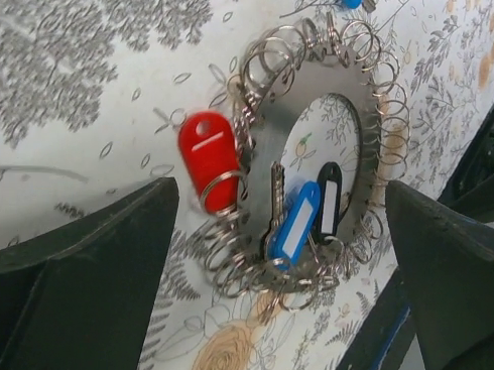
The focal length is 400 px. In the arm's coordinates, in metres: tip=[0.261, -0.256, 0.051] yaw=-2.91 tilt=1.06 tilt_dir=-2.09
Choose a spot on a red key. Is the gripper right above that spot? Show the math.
Red key: pixel (207, 140)
Where the gripper would land: (232, 172)
Offset right in the picture ≈ -0.010 m
Offset up in the picture ≈ 0.015 m
Picture right, in the arm's axes = (cos(yaw), sin(yaw)) = (cos(-2.91), sin(-2.91)) = (-0.973, -0.230)
Picture up, in the arm's axes = (-sin(yaw), cos(yaw)) = (0.230, -0.973)
Move = offset right · picture right + offset up · picture up = -0.010 · (-0.973, -0.230) + 0.015 · (0.230, -0.973) = (0.013, -0.012) m
New position = tip + move = (0.261, -0.256) + (0.013, -0.012) = (0.274, -0.268) m
Length of the move = √(0.013² + (-0.012)²) = 0.018 m
Lined up (within 0.02 m)? 0.018 < 0.02, so yes
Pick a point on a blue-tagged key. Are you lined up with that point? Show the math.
Blue-tagged key: pixel (289, 239)
Where the gripper would land: (232, 172)
Offset right in the picture ≈ 0.035 m
Offset up in the picture ≈ -0.041 m
Picture right, in the arm's axes = (cos(yaw), sin(yaw)) = (cos(-2.91), sin(-2.91)) = (-0.973, -0.230)
Picture up, in the arm's axes = (-sin(yaw), cos(yaw)) = (0.230, -0.973)
Move = offset right · picture right + offset up · picture up = 0.035 · (-0.973, -0.230) + (-0.041) · (0.230, -0.973) = (-0.043, 0.032) m
New position = tip + move = (0.261, -0.256) + (-0.043, 0.032) = (0.218, -0.224) m
Length of the move = √((-0.043)² + 0.032²) = 0.054 m
Lined up (within 0.02 m)? 0.054 ≥ 0.02, so no
